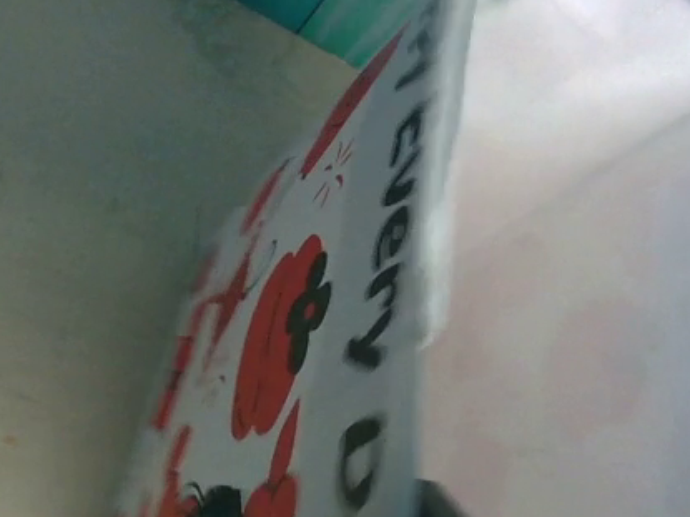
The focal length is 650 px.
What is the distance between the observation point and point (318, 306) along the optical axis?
132mm

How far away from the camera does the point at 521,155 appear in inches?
10.79

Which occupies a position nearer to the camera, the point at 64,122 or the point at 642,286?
the point at 642,286

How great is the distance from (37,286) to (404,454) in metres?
0.287

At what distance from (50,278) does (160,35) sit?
18.1 centimetres

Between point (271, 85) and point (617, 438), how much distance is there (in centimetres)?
33.3

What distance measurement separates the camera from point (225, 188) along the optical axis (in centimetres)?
40.4

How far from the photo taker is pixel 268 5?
1.601 ft

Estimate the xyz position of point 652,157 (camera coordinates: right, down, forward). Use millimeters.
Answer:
(119, -39, 257)

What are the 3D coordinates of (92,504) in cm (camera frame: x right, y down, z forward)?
(-12.0, 11.7, 29.7)

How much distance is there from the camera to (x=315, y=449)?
0.105m

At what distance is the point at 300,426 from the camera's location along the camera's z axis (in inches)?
4.54

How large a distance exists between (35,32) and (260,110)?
14.3cm

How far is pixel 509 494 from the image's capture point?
243 millimetres

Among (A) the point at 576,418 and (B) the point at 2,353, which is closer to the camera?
(A) the point at 576,418

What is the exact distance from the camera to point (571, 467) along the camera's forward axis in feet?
0.731

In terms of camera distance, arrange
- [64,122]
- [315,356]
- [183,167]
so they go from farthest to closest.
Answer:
[183,167], [64,122], [315,356]

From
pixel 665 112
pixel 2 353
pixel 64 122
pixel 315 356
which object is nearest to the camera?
pixel 315 356

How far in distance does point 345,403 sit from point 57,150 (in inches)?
12.02

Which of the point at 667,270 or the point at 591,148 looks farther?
the point at 591,148

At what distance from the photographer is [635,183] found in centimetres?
25.9

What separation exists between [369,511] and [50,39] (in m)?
0.372

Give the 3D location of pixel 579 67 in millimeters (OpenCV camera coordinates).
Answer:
(82, -67, 235)
